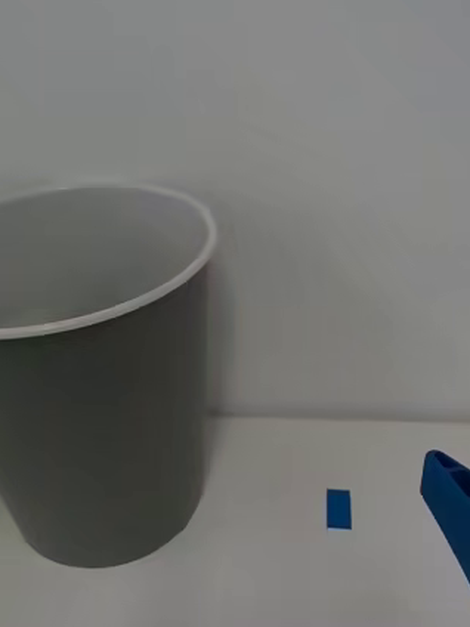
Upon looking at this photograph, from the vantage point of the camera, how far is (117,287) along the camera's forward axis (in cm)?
47.9

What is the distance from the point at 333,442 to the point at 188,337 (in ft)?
0.739

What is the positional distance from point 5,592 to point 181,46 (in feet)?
1.323

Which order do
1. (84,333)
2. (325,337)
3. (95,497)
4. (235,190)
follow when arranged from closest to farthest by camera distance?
1. (84,333)
2. (95,497)
3. (235,190)
4. (325,337)

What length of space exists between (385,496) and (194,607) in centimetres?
17.5

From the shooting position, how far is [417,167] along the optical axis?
41.9cm

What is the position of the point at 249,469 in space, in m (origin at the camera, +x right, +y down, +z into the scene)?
(0.012, 0.133, 0.498)

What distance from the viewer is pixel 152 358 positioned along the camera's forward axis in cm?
33.1

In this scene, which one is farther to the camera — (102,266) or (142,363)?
(102,266)

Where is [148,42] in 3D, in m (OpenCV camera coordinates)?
(-0.059, -0.186, 0.392)

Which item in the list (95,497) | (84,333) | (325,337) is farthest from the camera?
(325,337)

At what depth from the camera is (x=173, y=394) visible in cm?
36.6

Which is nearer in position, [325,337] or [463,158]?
[463,158]

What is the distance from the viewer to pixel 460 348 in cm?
50.3

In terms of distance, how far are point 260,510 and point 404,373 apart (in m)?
0.176

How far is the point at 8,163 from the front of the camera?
449 mm

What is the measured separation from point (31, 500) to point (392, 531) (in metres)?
0.264

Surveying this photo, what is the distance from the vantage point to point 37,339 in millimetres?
281

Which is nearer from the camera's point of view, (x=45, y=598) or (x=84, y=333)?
(x=84, y=333)

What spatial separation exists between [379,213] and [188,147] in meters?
0.150

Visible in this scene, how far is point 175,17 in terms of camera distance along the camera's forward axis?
38.3 centimetres

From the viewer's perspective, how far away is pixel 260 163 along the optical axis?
0.428 m

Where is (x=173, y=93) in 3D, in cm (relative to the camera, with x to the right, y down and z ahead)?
(-4.4, -15.6, 40.9)
